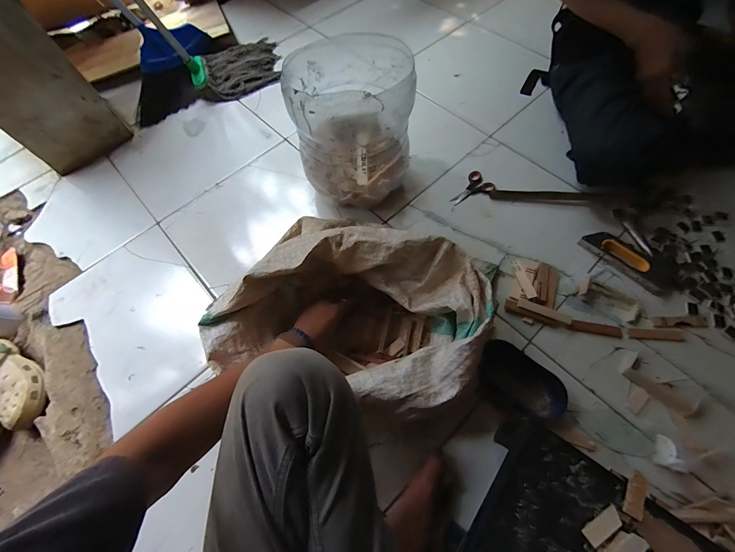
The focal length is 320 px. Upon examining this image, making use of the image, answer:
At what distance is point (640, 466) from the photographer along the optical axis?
0.50 m

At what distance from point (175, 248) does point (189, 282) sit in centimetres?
11.5

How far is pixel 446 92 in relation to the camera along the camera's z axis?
2.995 ft

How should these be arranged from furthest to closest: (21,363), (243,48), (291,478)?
(243,48) → (21,363) → (291,478)

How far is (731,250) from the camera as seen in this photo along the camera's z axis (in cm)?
64.8

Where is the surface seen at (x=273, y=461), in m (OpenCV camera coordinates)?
(-0.094, 0.185, 0.315)

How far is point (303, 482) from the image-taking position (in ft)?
1.07

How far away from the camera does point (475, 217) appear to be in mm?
743

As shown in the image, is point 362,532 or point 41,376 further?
point 41,376

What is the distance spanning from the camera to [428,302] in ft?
1.76

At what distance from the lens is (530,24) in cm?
100.8

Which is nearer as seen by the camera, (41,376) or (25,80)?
(41,376)

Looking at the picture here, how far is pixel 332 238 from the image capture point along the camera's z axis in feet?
1.68

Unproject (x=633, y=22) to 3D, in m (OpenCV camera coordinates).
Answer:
(0.520, -0.496, 0.619)

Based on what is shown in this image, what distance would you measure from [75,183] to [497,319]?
1145 mm

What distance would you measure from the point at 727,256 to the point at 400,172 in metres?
0.69

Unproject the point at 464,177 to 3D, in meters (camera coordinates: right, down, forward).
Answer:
(0.243, -0.246, 0.788)

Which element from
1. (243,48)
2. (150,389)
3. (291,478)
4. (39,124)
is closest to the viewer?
(291,478)

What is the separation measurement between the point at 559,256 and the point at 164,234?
0.91 m

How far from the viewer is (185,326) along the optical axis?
2.156ft

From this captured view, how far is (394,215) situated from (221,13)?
1.06 m

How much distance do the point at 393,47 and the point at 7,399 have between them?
1.02 metres

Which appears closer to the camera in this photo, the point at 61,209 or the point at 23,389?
the point at 23,389
